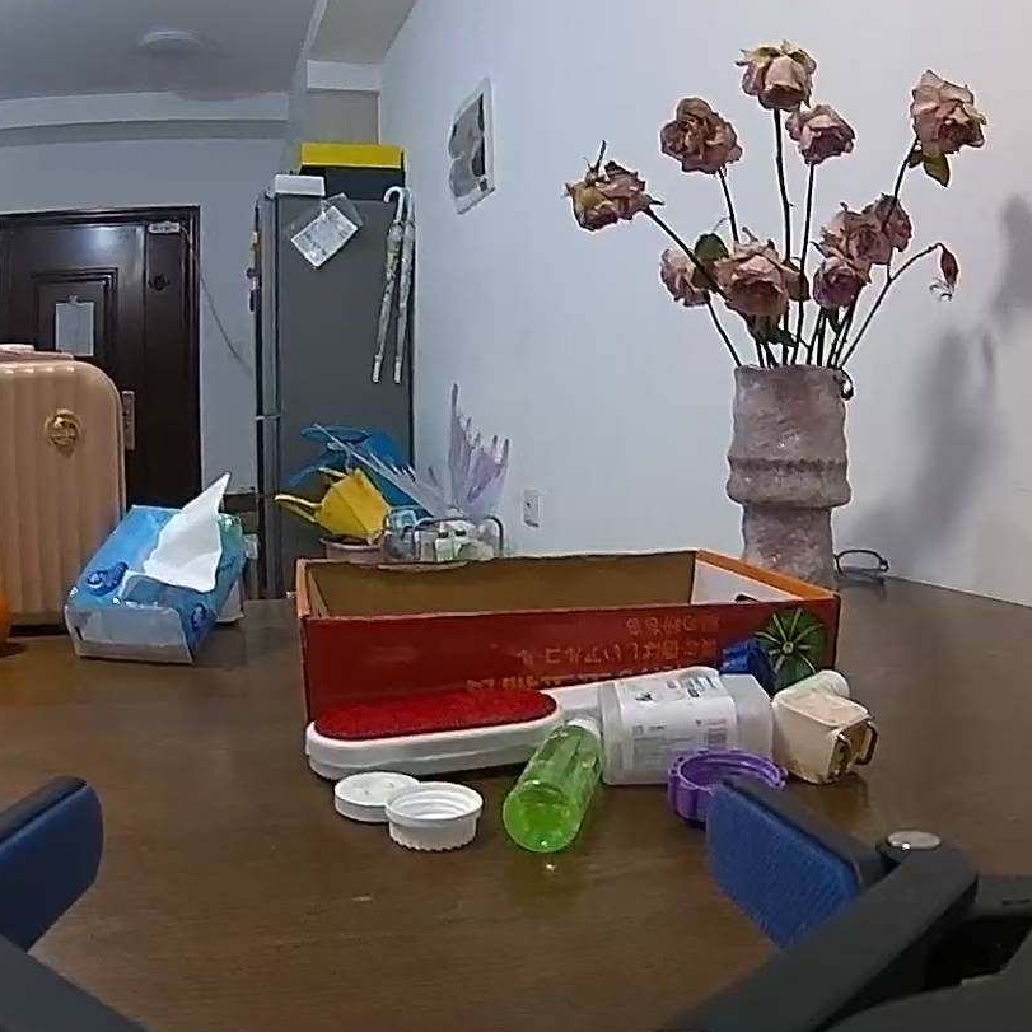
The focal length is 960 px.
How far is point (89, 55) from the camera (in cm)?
388.4
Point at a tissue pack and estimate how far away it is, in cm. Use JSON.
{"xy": [159, 588], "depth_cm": 67.4}
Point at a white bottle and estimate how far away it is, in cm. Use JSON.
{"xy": [681, 722], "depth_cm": 43.3}
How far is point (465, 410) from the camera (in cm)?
287.3
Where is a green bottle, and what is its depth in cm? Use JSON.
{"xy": [554, 788], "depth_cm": 37.8}
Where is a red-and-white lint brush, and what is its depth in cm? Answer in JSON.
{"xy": [439, 731], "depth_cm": 46.1}
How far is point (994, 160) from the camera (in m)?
0.832
